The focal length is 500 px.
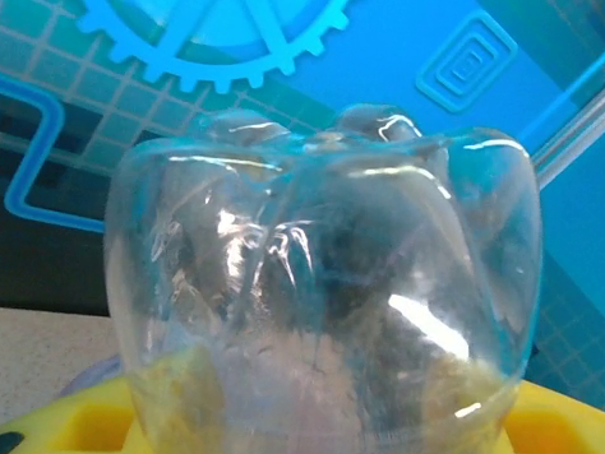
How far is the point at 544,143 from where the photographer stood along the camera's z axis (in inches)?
30.65

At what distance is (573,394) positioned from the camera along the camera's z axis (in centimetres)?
70.8

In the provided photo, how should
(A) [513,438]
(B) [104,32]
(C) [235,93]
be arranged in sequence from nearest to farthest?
(A) [513,438] < (B) [104,32] < (C) [235,93]

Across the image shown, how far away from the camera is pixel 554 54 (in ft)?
2.109

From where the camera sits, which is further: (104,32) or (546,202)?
(546,202)

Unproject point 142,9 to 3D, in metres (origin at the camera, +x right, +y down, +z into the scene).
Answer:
(-0.138, -0.187, 0.419)

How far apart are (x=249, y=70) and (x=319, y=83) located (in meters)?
0.085

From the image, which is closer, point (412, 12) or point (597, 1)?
point (412, 12)

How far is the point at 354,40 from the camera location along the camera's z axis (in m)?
0.519

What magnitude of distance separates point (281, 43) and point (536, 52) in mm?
360

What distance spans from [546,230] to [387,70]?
1.327 feet

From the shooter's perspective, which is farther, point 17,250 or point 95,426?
point 17,250

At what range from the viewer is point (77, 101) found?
0.458 meters

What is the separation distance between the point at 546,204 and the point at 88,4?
27.53 inches

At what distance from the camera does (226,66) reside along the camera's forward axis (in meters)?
0.489

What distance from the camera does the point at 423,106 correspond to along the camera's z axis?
627mm

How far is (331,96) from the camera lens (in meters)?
0.562

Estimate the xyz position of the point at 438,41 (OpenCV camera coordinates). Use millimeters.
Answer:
(157, -215, 559)

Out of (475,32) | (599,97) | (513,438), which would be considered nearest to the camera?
(513,438)

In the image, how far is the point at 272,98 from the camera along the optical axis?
537 mm

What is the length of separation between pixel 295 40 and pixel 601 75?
0.504m

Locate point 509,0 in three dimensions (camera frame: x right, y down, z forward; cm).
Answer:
(24.1, -26.3, 55.4)

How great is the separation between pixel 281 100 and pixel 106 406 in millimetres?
502
